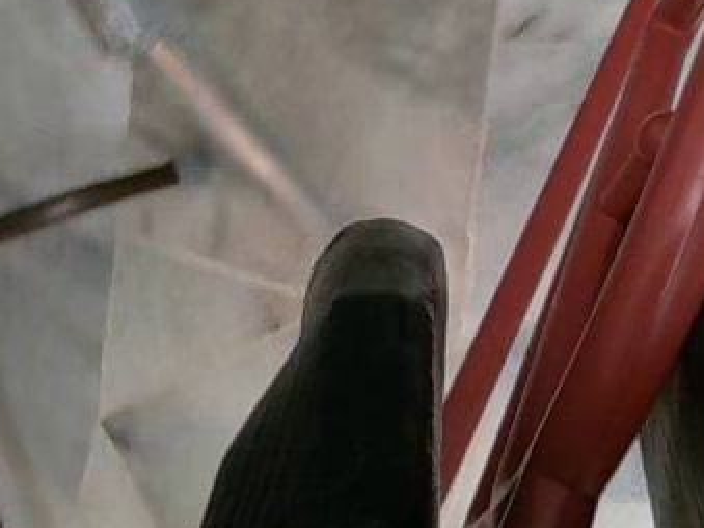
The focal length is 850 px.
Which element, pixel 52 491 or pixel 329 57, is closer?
pixel 329 57

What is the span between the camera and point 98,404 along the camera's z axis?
2.669 feet

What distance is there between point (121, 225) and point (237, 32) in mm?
203

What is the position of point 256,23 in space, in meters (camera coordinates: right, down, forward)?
(-0.081, -0.205, 0.730)

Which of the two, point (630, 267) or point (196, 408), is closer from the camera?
point (630, 267)

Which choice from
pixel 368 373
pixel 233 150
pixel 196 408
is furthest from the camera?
pixel 196 408

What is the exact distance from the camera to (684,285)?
0.07 meters

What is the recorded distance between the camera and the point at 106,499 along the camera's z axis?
82.0 cm

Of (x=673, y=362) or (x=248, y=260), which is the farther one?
(x=248, y=260)

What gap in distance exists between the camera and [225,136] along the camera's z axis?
48.9 cm

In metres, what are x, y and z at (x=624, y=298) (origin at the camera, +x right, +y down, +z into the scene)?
(0.022, 0.003, 0.067)

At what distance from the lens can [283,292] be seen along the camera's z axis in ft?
2.43

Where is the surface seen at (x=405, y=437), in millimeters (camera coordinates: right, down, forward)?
(4, 12, 62)

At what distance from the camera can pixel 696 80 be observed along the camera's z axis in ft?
0.21

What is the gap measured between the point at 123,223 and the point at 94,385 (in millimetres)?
150

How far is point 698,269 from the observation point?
6.5 centimetres

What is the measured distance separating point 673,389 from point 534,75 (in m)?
0.62

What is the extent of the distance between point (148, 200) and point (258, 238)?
112 millimetres

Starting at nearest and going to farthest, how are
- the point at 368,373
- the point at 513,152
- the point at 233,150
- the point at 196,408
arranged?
the point at 368,373
the point at 233,150
the point at 513,152
the point at 196,408

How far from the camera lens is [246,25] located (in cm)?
73.3

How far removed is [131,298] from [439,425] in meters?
0.75

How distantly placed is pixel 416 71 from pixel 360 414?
0.65 metres

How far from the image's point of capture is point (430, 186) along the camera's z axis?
692 millimetres
